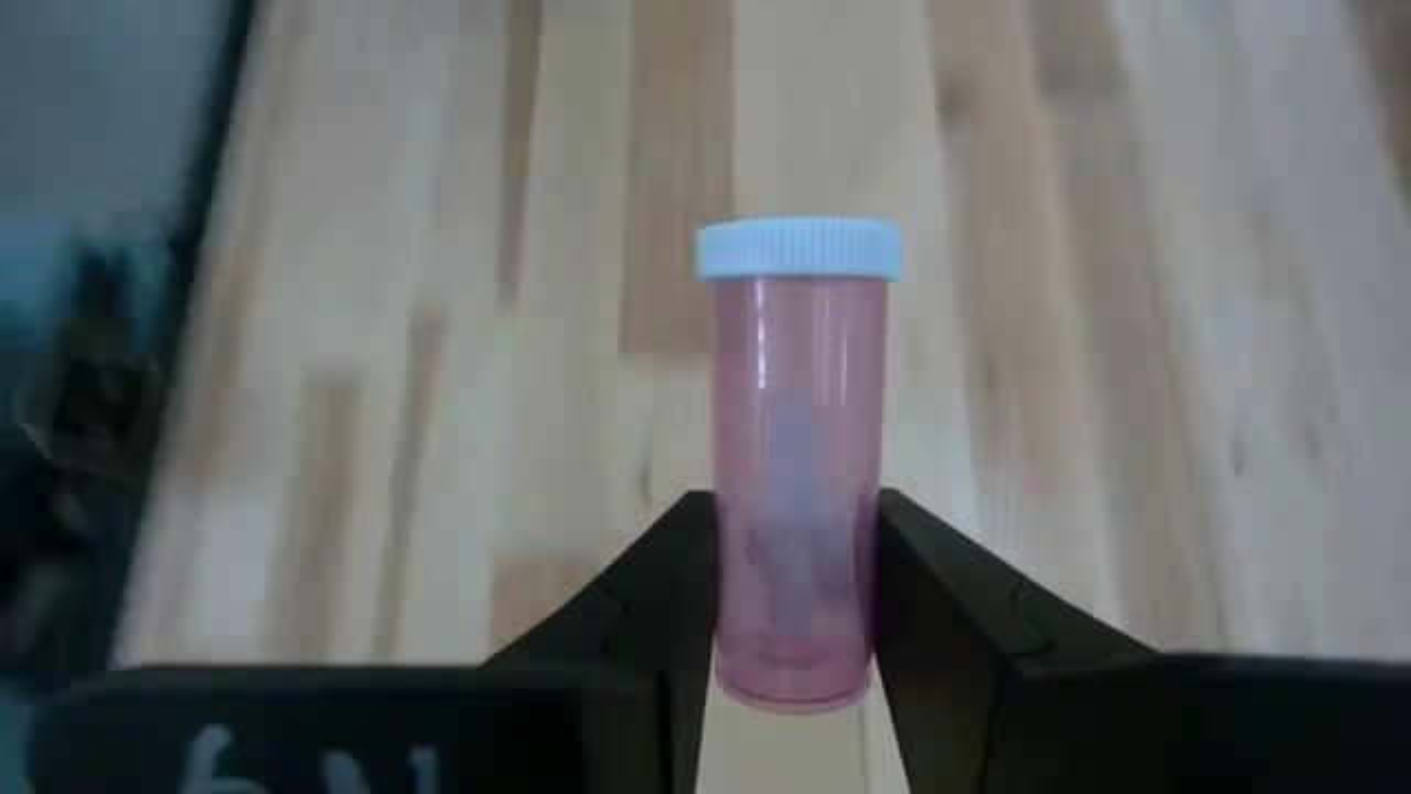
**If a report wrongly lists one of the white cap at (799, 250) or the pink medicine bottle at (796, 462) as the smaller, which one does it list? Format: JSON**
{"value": "the pink medicine bottle"}

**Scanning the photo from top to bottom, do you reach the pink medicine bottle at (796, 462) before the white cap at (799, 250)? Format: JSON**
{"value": "no"}

